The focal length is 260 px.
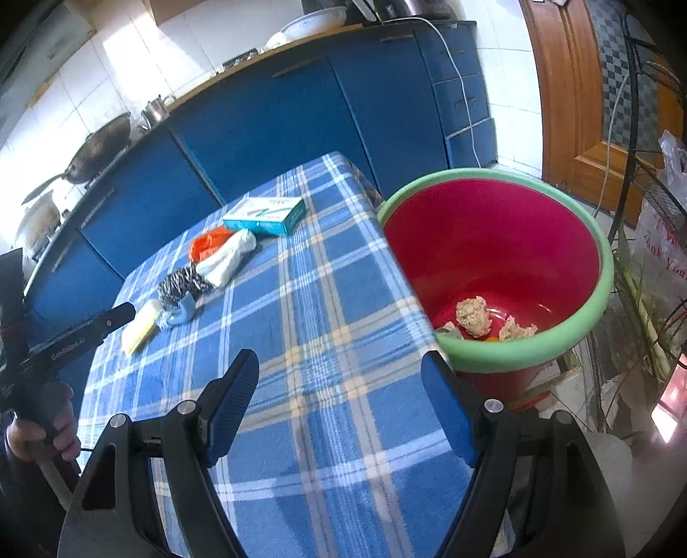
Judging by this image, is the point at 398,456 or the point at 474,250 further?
the point at 474,250

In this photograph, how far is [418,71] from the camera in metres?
0.676

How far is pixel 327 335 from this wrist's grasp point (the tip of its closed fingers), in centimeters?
4.7

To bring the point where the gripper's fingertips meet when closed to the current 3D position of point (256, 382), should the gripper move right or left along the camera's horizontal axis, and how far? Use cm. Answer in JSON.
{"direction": "left", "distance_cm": 3.9}

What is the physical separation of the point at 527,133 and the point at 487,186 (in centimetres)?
105.9

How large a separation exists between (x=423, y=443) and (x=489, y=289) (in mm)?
350

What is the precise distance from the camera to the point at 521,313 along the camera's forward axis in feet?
1.150

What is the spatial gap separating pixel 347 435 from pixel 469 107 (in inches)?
49.59

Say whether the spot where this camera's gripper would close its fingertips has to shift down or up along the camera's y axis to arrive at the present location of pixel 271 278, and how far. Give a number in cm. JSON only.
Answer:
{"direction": "up", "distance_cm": 4.2}

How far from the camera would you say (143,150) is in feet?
1.487

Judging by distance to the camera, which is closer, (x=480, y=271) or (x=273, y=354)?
(x=273, y=354)

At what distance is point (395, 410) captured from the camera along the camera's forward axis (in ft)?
0.415

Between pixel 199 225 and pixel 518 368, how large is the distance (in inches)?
20.27

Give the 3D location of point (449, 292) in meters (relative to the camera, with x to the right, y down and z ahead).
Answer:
(0.179, 0.015, 0.407)

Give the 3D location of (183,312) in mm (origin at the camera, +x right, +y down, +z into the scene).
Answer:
(-166, 30, 244)

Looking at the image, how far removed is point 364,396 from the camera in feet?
0.454

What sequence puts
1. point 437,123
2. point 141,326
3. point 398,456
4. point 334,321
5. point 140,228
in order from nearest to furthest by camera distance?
point 398,456
point 334,321
point 141,326
point 140,228
point 437,123

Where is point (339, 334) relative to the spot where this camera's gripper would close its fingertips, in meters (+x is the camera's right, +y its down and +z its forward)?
(-0.002, -0.003, 0.043)

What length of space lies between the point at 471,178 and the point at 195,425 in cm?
34.6

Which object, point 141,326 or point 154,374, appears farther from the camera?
point 141,326

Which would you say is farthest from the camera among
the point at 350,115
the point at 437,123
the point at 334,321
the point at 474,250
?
the point at 437,123

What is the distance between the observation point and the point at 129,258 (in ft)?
1.861

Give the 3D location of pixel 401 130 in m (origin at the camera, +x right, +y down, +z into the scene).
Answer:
(0.211, -0.536, 0.790)

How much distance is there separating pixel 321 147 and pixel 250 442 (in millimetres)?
753

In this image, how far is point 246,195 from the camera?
424 millimetres

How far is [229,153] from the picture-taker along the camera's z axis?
0.583m

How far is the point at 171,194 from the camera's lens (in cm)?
55.8
